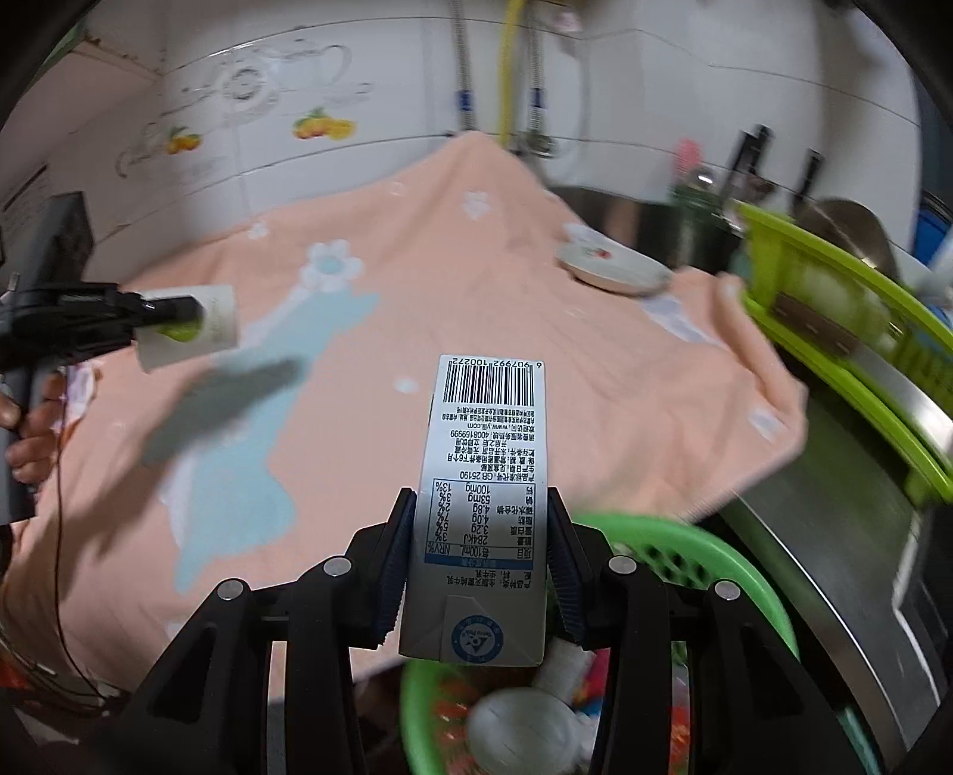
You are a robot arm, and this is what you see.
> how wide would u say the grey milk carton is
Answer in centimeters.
4
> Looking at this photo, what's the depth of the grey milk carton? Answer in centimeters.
11
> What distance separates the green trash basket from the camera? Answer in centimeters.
23
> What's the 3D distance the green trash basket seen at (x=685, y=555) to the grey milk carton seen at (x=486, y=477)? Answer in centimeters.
22
